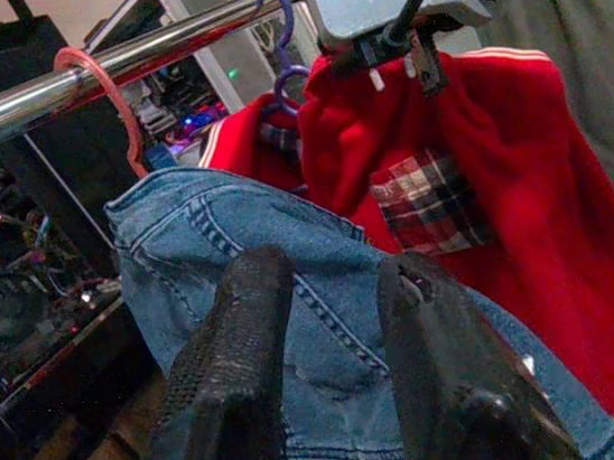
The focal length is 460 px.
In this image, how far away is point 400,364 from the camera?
8.3cm

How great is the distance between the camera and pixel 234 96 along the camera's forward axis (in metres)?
1.05

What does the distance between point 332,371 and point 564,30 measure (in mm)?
1212

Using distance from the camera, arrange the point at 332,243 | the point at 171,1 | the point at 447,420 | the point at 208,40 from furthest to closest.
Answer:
the point at 171,1 > the point at 208,40 > the point at 332,243 > the point at 447,420

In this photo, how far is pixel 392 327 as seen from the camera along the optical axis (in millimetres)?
89

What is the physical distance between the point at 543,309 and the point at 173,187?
26.1cm

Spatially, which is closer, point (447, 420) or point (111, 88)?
point (447, 420)

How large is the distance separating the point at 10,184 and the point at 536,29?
127.5cm

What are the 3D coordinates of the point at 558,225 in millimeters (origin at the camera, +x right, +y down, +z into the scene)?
(183, -3, 337)

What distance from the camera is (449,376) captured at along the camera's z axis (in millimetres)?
63

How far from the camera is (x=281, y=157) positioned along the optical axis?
16.42 inches

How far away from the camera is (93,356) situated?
0.70m

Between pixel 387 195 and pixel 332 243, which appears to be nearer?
pixel 332 243

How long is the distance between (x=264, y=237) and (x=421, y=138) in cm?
18.3

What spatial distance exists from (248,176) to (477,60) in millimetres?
192

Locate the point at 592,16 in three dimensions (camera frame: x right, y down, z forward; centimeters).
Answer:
(65.2, -49.0, 107.2)

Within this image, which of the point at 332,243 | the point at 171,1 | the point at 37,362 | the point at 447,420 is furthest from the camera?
the point at 171,1

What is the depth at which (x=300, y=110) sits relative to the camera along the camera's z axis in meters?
0.37

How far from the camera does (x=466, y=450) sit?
0.202 feet

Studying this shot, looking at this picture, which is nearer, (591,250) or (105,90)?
(105,90)

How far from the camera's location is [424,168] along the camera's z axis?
0.37 metres

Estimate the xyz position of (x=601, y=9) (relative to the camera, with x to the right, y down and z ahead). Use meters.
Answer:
(0.663, -0.498, 1.058)

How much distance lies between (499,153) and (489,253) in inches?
3.35
